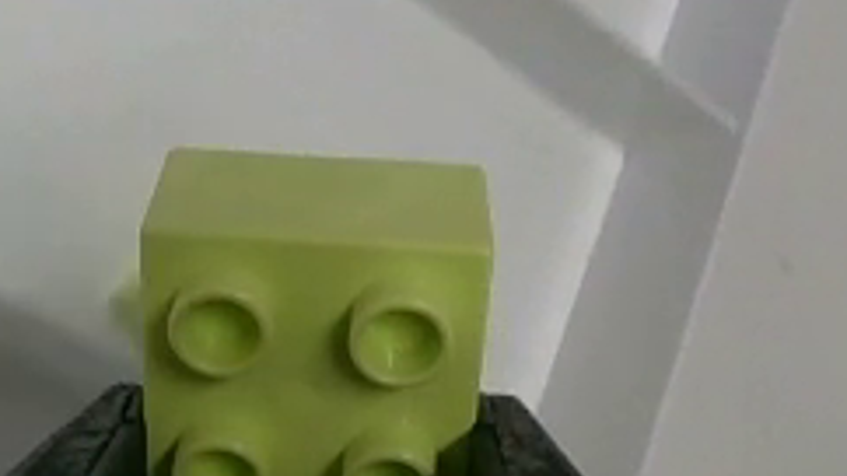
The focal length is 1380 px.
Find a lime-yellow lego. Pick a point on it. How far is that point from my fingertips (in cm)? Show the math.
Where the fingertips would meet: pixel (312, 423), depth ≈ 14.9 cm
Lime-yellow lego: pixel (323, 362), depth ≈ 12.8 cm
Ahead = object depth − fingertip depth = 12.8 − 14.9 = -2.1 cm
Right of the fingertips ≈ 0.2 cm
Down from the fingertips ≈ -0.8 cm
Straight-line distance = √(ahead² + right² + down²) = √((-2.1)² + 0.2² + (-0.8)²) = 2.3 cm
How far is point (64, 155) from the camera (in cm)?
23.7
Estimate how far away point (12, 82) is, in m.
0.232
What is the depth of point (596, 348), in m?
0.287
